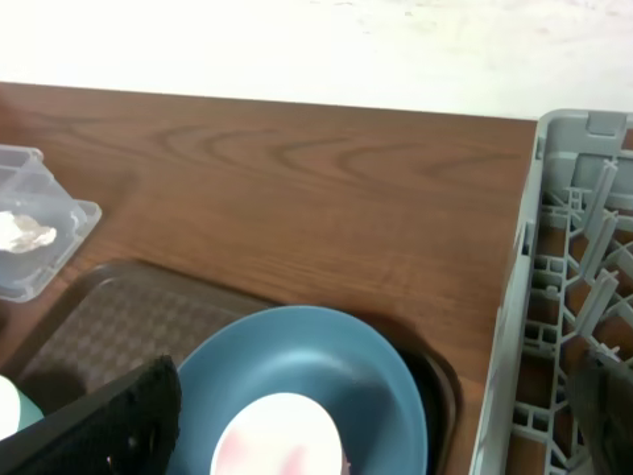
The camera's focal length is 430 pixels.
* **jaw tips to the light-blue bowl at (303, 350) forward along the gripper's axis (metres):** 0.209
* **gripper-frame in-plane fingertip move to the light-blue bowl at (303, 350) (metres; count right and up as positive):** -0.055, -0.160
